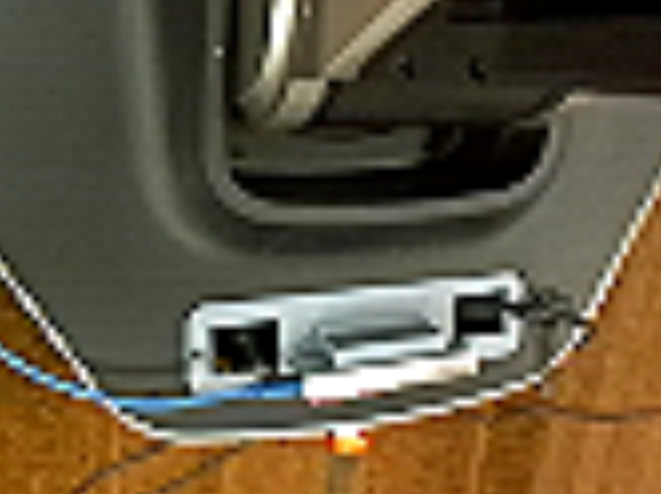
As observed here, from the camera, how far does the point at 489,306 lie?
483mm

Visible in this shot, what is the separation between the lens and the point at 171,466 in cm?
80.4

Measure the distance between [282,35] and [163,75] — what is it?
3.12 inches

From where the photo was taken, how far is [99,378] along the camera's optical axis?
0.37 metres

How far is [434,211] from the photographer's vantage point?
1.350 ft

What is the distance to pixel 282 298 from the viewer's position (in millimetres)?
410

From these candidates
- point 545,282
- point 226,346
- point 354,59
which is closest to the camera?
point 354,59

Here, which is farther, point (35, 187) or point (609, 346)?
point (609, 346)

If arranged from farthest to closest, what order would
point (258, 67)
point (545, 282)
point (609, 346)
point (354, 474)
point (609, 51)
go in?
point (609, 346) > point (354, 474) > point (545, 282) > point (258, 67) > point (609, 51)

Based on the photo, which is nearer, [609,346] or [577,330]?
[577,330]

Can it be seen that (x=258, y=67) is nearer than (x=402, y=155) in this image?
Yes

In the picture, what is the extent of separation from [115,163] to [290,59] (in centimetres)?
11.1

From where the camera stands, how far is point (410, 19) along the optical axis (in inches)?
9.95

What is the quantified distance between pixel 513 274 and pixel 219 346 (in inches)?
8.12

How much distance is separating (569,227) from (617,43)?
1.063 feet

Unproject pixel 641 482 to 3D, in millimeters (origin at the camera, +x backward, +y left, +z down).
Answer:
(-1194, -478, 368)

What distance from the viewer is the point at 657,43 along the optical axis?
0.18 m

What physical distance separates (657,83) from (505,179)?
0.26 m

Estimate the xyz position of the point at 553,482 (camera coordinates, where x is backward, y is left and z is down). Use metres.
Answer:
(-1.106, -0.322, 0.346)

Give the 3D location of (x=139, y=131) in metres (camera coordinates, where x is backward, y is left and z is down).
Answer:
(-0.351, 0.095, -0.057)

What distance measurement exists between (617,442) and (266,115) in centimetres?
99.6

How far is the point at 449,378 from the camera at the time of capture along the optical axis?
47.1cm

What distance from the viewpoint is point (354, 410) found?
435 millimetres
